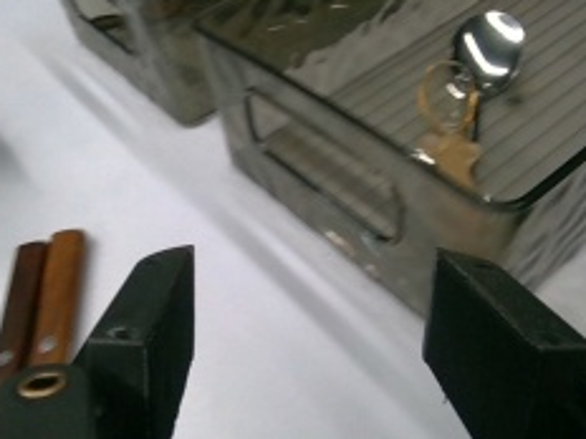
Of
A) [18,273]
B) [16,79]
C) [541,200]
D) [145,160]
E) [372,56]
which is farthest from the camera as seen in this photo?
[16,79]

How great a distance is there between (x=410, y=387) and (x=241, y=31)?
165 millimetres

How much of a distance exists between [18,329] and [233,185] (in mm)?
117

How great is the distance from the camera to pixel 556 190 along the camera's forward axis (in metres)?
0.155

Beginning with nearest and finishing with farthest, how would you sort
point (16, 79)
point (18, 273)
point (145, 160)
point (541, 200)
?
point (541, 200)
point (18, 273)
point (145, 160)
point (16, 79)

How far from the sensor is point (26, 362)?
0.209 metres

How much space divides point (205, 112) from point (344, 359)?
0.164 m

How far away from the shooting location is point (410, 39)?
331 millimetres

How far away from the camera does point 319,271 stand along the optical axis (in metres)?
0.230

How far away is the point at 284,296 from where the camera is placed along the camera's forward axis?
22.4 cm

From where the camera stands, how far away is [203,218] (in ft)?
0.846

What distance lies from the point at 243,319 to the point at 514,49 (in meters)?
0.188

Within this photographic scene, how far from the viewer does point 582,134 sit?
0.266 m

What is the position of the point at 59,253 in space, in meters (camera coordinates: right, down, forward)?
(-0.104, 0.015, 0.238)

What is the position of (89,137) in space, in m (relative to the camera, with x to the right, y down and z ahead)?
(-0.117, -0.047, 0.310)

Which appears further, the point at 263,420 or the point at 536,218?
the point at 263,420

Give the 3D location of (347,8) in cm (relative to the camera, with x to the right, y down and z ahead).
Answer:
(2.7, -10.7, 28.7)

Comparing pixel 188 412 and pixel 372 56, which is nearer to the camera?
pixel 188 412

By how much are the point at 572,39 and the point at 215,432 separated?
28.3cm

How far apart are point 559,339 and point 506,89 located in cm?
25.0

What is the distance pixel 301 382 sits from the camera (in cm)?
19.8

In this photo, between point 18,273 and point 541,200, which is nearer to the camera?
point 541,200

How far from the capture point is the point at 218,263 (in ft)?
0.783
